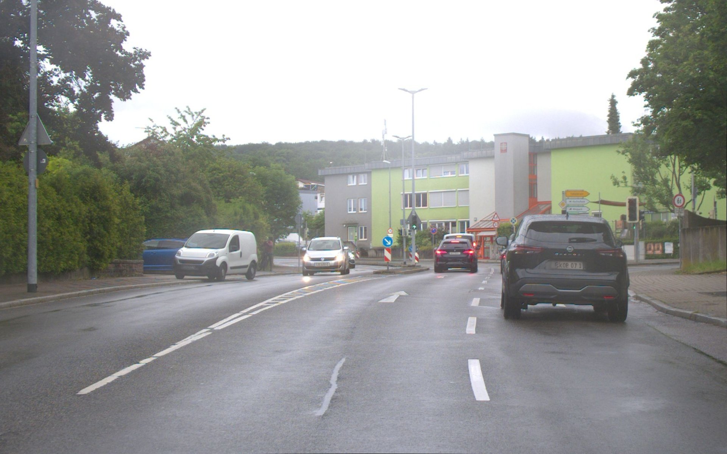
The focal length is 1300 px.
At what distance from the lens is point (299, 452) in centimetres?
821

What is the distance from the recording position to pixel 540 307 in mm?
18767

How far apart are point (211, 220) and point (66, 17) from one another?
61.3ft

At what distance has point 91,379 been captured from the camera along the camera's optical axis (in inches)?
465

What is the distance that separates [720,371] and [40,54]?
2570 centimetres

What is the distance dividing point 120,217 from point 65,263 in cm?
454

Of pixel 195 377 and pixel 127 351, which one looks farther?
pixel 127 351

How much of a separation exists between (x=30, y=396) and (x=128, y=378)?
1189mm

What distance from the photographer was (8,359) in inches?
552

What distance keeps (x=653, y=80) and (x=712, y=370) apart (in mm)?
37811

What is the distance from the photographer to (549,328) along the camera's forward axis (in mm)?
18401

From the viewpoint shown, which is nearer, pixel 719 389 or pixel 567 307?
pixel 719 389

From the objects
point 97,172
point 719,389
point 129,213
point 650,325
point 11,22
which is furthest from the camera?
point 97,172

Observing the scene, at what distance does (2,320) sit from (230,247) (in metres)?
22.9

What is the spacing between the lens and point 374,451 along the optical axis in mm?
8227

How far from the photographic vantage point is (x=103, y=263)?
38.9m

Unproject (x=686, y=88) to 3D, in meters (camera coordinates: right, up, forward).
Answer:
(12.05, 4.94, 48.09)

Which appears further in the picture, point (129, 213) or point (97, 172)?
point (97, 172)

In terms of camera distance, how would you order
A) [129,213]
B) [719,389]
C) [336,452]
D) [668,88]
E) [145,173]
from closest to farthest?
[336,452] < [719,389] < [129,213] < [668,88] < [145,173]

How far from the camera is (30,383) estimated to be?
38.7 ft

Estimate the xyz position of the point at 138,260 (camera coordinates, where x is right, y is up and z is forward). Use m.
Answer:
(-7.38, -1.26, 42.92)

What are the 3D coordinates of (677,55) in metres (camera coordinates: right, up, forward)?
(12.08, 6.33, 49.53)

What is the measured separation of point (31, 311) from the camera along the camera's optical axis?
22846 millimetres
